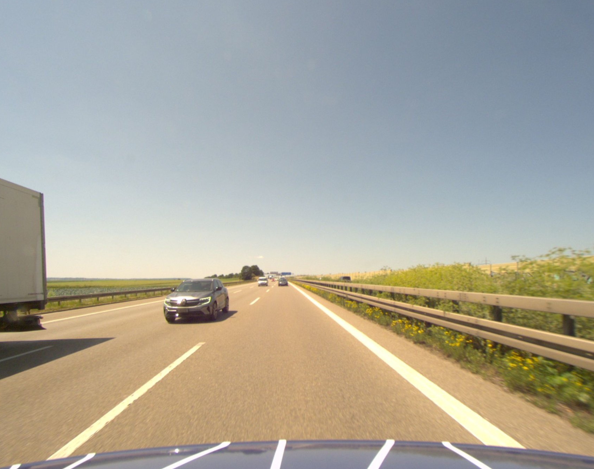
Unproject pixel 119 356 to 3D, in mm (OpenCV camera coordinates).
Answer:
(-4019, 2743, 6715)

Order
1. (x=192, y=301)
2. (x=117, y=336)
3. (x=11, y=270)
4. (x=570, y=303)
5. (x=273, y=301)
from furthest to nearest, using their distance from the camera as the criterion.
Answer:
(x=273, y=301), (x=192, y=301), (x=117, y=336), (x=11, y=270), (x=570, y=303)

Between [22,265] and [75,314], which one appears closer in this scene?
[22,265]

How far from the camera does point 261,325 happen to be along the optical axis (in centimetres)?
1066

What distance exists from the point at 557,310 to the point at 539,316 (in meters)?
0.93

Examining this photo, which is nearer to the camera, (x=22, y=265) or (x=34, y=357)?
(x=34, y=357)

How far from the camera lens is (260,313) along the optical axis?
14.4 m

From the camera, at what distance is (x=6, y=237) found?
721cm

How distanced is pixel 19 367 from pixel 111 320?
7.80 meters

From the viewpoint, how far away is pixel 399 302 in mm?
10450

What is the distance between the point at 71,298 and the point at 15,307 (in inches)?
531

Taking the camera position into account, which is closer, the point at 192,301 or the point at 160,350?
the point at 160,350

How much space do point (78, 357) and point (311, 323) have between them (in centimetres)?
679

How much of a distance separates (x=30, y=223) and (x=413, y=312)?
32.5 ft

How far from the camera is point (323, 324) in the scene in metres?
10.5

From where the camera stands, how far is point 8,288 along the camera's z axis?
703cm

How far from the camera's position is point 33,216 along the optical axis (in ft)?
26.7

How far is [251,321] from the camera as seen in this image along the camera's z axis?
467 inches

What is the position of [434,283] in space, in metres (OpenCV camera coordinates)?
(3.30, 1.23, 7.78)

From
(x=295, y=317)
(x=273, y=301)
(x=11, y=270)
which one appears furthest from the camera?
(x=273, y=301)

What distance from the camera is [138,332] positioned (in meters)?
10.1

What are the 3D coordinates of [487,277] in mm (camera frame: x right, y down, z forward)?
(5335, 1253, 9121)

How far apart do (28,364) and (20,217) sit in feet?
12.1
